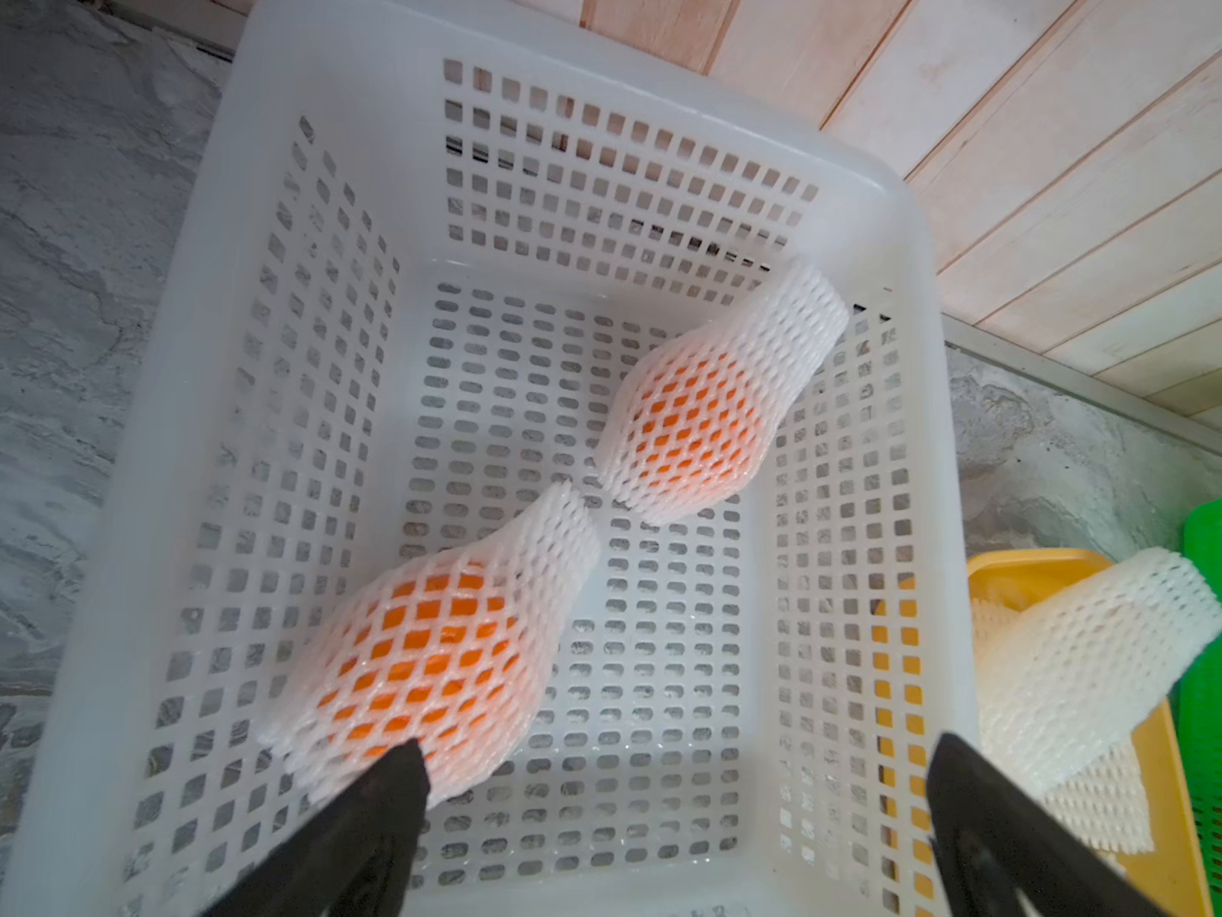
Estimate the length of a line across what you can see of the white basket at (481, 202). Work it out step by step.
True size ≈ 26.7 cm
Opposite edges: (119, 458), (954, 458)
Size in pixels = 954 − 119 = 835 px
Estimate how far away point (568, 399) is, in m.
0.270
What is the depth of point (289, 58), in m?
0.158
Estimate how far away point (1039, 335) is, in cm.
41.8
